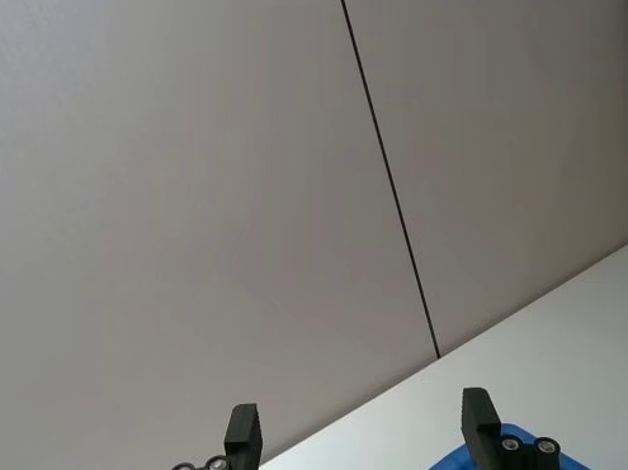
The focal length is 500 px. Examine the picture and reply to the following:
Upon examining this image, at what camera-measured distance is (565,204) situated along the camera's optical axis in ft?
2.172

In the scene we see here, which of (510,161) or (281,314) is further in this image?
(510,161)

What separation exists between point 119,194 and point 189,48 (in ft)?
0.471

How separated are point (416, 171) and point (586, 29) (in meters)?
0.319

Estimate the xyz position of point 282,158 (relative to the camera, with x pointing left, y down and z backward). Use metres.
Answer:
(0.031, -0.075, -0.501)

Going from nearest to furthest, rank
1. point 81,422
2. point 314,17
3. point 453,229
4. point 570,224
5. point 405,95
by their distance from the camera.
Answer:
point 81,422 → point 314,17 → point 405,95 → point 453,229 → point 570,224

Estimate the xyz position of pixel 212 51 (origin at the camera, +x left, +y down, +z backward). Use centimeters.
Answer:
(9.1, -16.7, -46.2)

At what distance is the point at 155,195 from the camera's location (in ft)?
1.507

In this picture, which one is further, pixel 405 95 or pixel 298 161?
pixel 405 95

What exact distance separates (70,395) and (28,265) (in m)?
0.123

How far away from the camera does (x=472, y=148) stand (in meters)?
0.589

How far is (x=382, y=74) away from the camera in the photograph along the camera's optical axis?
53.1cm

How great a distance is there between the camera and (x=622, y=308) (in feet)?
1.884

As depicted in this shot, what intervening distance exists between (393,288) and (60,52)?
39.5cm

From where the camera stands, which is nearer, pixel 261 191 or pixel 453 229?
pixel 261 191

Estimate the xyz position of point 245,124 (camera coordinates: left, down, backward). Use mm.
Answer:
(64, -105, -482)

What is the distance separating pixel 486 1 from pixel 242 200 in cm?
36.6

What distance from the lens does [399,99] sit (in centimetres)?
54.2

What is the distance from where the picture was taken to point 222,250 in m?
0.490

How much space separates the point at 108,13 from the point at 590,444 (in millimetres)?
546

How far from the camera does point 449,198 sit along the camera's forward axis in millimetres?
586

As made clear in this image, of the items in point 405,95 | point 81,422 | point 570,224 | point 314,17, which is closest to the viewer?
point 81,422

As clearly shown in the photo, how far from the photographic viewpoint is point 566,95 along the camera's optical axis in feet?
2.085
